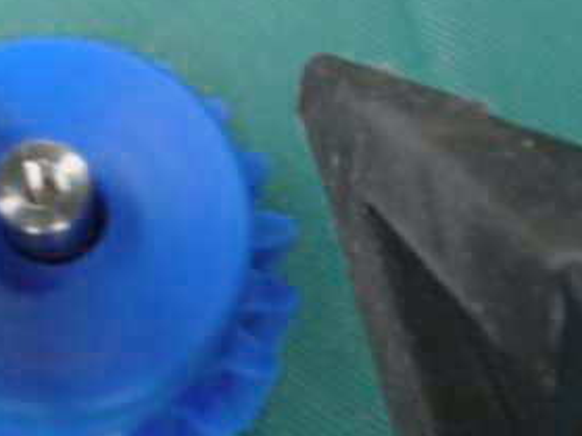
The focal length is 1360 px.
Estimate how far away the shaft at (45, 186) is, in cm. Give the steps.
Actual size ≈ 1.5 cm
Edges: (45, 140), (45, 261)
Size in the image = 261 − 140 = 121 px
Depth = focal length × actual size / size in the image = 1360 × 1.5 / 121 = 16.9 cm
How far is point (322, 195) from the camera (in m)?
0.22
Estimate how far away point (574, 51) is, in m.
0.23
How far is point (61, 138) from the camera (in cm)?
17.3
